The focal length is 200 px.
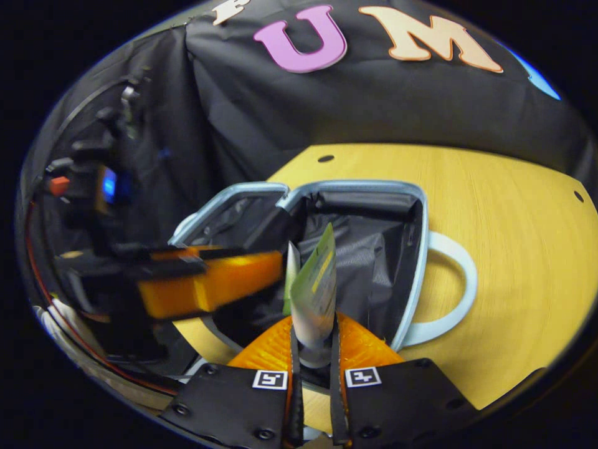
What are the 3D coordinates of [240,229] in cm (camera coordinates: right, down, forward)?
(-12.9, 1.1, 42.6)

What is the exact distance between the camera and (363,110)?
0.486 m

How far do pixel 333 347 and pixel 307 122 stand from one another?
0.708 metres

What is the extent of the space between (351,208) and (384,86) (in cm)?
42.7

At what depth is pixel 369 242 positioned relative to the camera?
31.1 cm

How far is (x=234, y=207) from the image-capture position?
1.627ft

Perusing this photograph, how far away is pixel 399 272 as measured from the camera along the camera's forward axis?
0.815 feet

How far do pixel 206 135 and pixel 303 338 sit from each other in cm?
83.9

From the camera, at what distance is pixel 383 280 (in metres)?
0.256

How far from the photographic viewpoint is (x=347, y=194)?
34.8cm

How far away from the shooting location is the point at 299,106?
1.852 feet

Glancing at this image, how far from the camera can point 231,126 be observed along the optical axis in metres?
0.690

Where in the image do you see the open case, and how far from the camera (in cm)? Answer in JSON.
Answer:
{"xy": [350, 187], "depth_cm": 33.8}

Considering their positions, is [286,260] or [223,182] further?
[223,182]

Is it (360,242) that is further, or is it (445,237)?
(360,242)

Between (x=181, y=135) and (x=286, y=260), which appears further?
(x=181, y=135)

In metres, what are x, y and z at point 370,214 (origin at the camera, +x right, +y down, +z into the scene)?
(0.127, -0.020, 0.339)

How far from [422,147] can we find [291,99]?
1.509 feet
